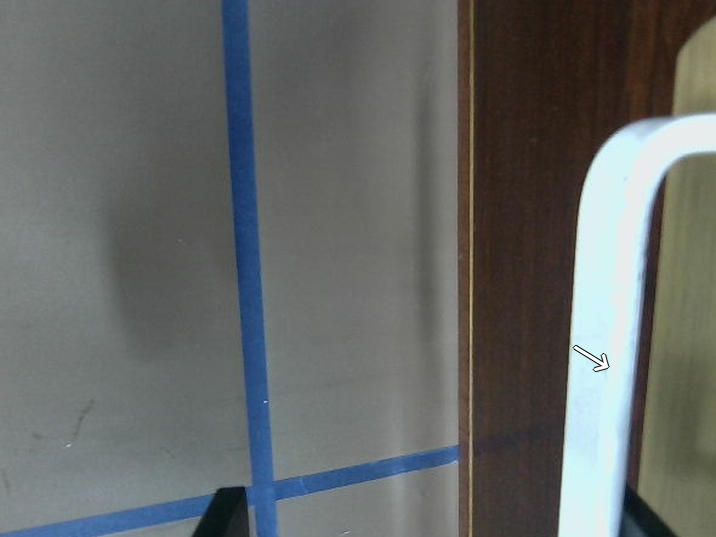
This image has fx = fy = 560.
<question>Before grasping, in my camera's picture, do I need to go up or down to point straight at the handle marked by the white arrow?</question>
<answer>up</answer>
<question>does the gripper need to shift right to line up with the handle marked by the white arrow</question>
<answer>yep</answer>
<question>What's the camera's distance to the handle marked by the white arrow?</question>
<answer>11.9 cm</answer>
